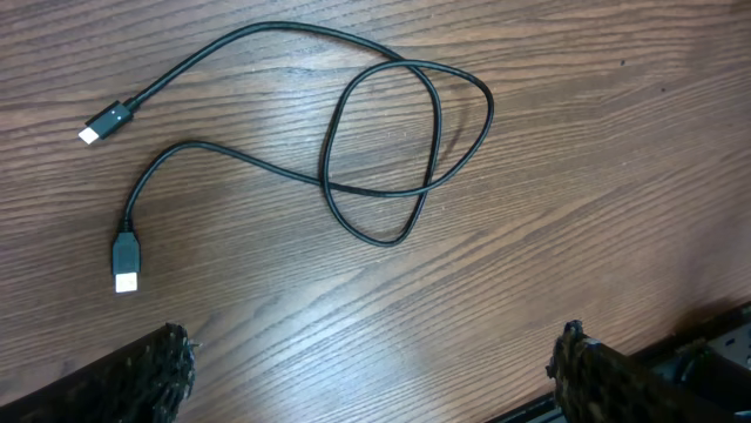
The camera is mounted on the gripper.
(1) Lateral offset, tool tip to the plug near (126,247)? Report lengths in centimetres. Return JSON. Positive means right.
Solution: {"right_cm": -15.9}
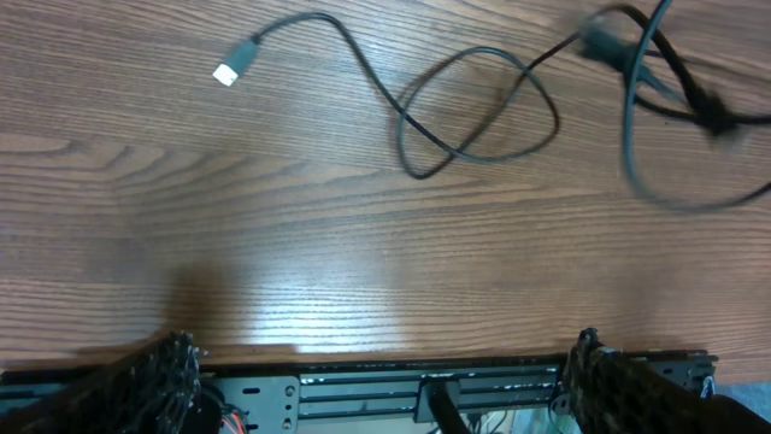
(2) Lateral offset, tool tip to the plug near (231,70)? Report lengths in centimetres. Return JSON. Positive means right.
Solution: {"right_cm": -12.8}
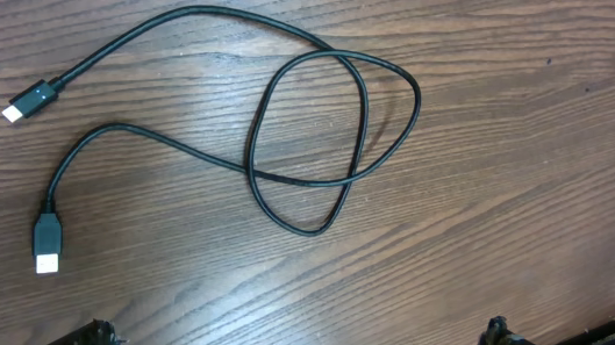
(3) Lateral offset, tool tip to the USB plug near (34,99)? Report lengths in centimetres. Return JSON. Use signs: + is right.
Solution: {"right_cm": -15.3}
